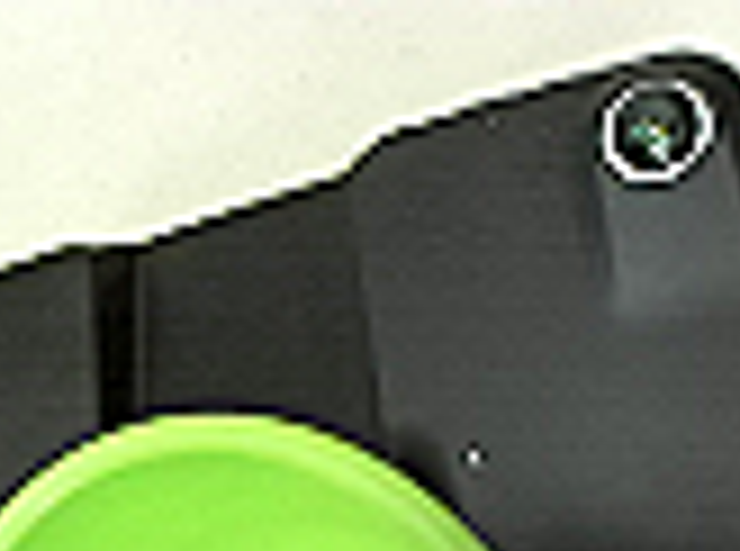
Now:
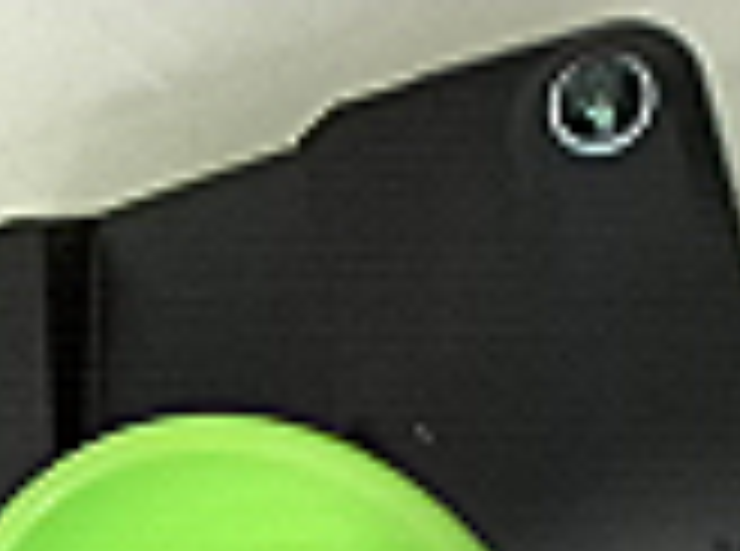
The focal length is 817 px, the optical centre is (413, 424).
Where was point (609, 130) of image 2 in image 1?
[664, 158]
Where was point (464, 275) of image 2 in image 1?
[517, 302]
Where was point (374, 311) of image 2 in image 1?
[424, 338]
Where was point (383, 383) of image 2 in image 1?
[433, 410]
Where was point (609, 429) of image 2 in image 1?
[667, 457]
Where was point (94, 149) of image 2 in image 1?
[138, 181]
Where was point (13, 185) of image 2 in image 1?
[57, 216]
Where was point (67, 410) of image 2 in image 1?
hidden
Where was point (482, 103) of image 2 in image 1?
[535, 131]
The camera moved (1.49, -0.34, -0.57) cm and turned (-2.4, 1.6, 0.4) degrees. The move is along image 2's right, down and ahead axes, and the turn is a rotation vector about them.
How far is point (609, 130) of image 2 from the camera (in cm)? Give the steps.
Same point in image 1: (664, 158)
Lens distortion: small
Without the rotation = (664, 158) rotated by (2.4, -1.6, -0.4) degrees = (641, 120)
Parallax in x = 641 - 609 = 32 px
Pixels from centre = 641 - 413 = 228 px
Depth = (focal length * move right - pixels from centre * move ahead) / parallax = (817 * 1.49 - 228 * (-0.57)) / 32 = (1217.33 - (-129.96)) / 32 = 1347.29 / 32 = 42.1 cm
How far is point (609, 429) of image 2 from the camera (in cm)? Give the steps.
Same point in image 1: (667, 457)
Lens distortion: small
Without the rotation = (667, 457) rotated by (2.4, -1.6, -0.4) degrees = (642, 421)
Parallax in x = 642 - 609 = 33 px
Pixels from centre = 642 - 413 = 229 px
Depth = (focal length * move right - pixels from centre * move ahead) / parallax = (817 * 1.49 - 229 * (-0.57)) / 33 = (1217.33 - (-130.53)) / 33 = 1347.86 / 33 = 40.8 cm
